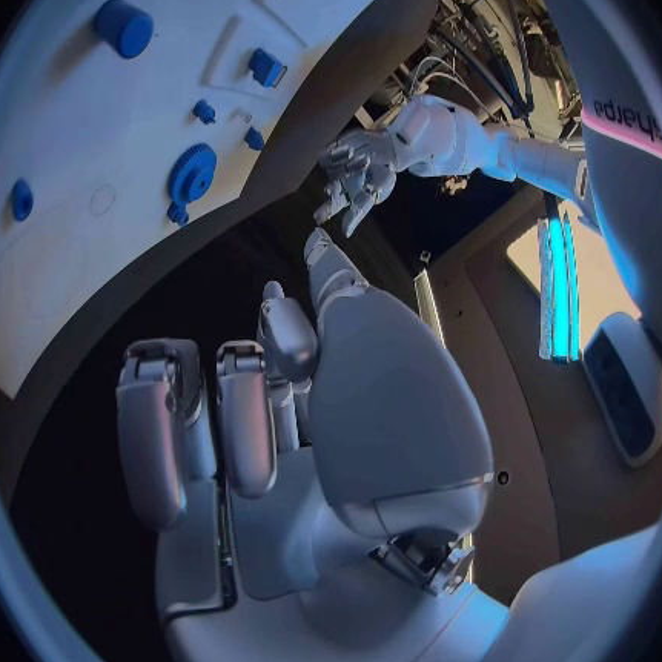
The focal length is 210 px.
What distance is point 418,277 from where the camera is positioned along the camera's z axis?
9.180ft

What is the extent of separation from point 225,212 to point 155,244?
0.535 ft

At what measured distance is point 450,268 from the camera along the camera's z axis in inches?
96.46

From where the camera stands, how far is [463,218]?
7.983 feet

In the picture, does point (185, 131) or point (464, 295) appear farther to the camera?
point (464, 295)

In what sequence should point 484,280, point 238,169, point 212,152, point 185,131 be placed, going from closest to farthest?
1. point 185,131
2. point 212,152
3. point 238,169
4. point 484,280

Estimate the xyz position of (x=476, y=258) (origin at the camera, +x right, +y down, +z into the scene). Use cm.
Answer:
(182.5, -71.2, 214.1)

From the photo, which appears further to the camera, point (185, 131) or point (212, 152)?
point (212, 152)

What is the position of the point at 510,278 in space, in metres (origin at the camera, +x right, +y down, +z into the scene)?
(1.845, -0.416, 1.618)

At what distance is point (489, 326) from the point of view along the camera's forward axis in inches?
62.98

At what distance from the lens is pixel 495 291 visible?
5.616 ft

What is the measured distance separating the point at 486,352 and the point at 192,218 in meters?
2.020

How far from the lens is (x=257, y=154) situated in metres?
0.269

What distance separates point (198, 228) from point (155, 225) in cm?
12.4

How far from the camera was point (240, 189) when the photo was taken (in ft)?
1.017

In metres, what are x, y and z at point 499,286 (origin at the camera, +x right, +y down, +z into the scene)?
(1.742, -0.356, 1.689)

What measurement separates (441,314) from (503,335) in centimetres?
78.9

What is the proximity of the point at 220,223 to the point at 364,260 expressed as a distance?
1545mm

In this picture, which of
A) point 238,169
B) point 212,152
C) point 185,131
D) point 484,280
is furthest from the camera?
point 484,280

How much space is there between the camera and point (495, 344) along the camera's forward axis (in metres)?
1.463

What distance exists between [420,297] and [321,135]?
245.1 centimetres

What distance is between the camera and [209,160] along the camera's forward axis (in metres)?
0.165
